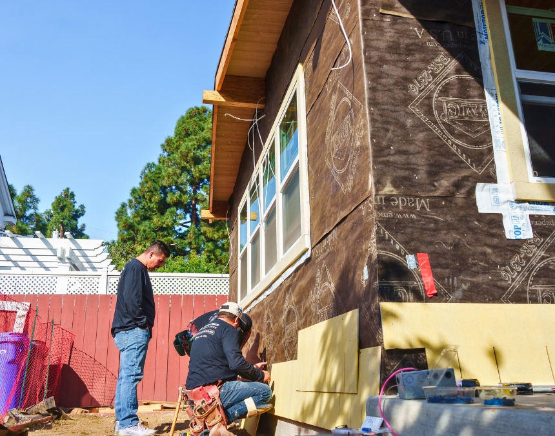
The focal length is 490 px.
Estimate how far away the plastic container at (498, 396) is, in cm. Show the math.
Opposite edges: (476, 392), (516, 392)
Physical size ≈ 14.3 cm
Size in the image = 516 − 476 = 40 px
Depth = focal length × physical size ÷ size in the image = 490 × 14.3 ÷ 40 = 175.2 cm
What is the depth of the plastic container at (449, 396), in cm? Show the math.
Opposite edges: (425, 394), (474, 395)
Physical size ≈ 19.7 cm
Size in the image = √((474 − 425)² + (395 − 394)²) = 49 px
Depth = focal length × physical size ÷ size in the image = 490 × 19.7 ÷ 49 = 197.0 cm
